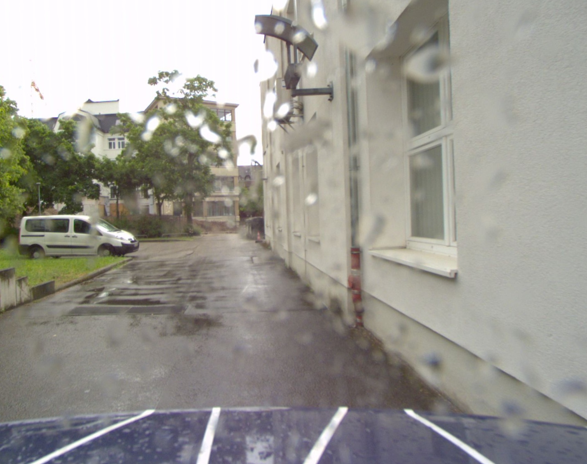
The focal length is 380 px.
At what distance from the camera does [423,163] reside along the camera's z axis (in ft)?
13.8

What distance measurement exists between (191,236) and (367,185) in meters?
25.5

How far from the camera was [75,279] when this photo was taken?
9570 millimetres

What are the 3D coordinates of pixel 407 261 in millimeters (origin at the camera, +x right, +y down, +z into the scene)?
(1255, 334, 4676)

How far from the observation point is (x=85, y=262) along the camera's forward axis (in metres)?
12.5

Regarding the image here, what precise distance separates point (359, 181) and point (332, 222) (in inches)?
39.1

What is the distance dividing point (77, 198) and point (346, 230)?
92.7 feet

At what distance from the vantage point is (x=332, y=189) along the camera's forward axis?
5788 mm

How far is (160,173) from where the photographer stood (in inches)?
1144

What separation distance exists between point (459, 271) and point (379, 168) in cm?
206

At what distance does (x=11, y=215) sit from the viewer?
1984cm

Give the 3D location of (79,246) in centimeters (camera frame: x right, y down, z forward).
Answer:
(-860, 60, 1375)

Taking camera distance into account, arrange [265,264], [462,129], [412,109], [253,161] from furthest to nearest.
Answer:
[253,161] > [265,264] > [412,109] > [462,129]

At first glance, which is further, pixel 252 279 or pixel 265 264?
pixel 265 264

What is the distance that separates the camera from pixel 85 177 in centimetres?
2822

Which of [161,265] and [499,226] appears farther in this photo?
[161,265]

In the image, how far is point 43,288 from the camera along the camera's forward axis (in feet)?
26.1

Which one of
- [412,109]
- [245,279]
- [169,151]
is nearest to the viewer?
[412,109]

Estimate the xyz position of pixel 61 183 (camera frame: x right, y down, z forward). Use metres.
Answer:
(-18.49, -3.83, 26.89)

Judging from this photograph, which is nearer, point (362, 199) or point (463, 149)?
point (463, 149)

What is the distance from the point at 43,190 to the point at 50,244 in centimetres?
1814

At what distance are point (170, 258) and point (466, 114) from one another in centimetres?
1401

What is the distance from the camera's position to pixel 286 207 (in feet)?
34.2
